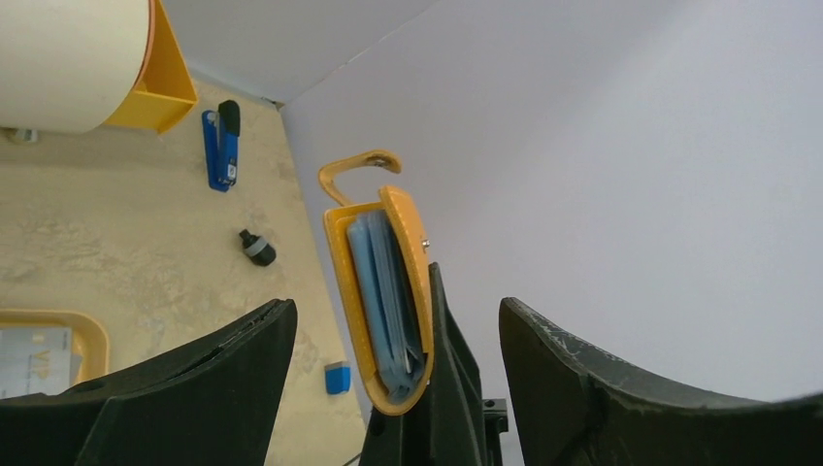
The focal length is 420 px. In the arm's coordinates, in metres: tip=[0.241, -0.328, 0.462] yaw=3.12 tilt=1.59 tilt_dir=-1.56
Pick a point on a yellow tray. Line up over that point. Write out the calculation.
Yellow tray: pixel (89, 337)
Going straight down, the gripper lands at: (395, 307)
Gap right in the picture ≈ 0.035 m (measured parallel to the ground, though from here the point appears left of the landing spot)
Gap up in the picture ≈ 0.142 m (measured parallel to the ground, though from here the point appears below the landing spot)
Picture right, in the arm's axes = (cos(yaw), sin(yaw)) = (cos(3.12), sin(3.12)) = (-1.000, 0.022)
Picture up, in the arm's axes = (-sin(yaw), cos(yaw)) = (-0.022, -1.000)
Move = gap right × picture right + gap up × picture up = 0.035 × (-1.000, 0.022) + 0.142 × (-0.022, -1.000) = (-0.038, -0.141) m
Target = tip + move = (0.241, -0.328) + (-0.038, -0.141) = (0.203, -0.469) m
Length of the move = √((-0.038)² + (-0.141)²) = 0.146 m
Lined up to begin with (within 0.02 m)? 0.146 ≥ 0.02, so no
